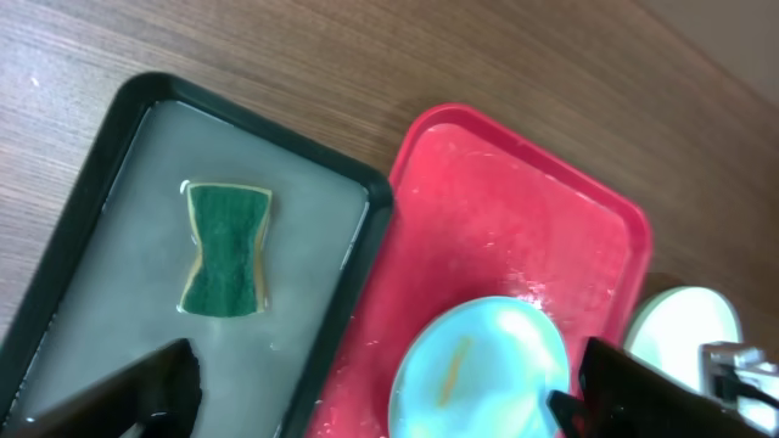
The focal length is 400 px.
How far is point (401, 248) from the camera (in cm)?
33.6
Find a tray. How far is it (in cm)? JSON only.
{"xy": [177, 135], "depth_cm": 27.4}
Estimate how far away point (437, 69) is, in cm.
34.2
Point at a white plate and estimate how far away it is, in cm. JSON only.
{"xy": [482, 370], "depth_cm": 36.1}
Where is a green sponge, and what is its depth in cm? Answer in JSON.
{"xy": [225, 293], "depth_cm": 26.5}
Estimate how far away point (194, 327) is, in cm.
28.5
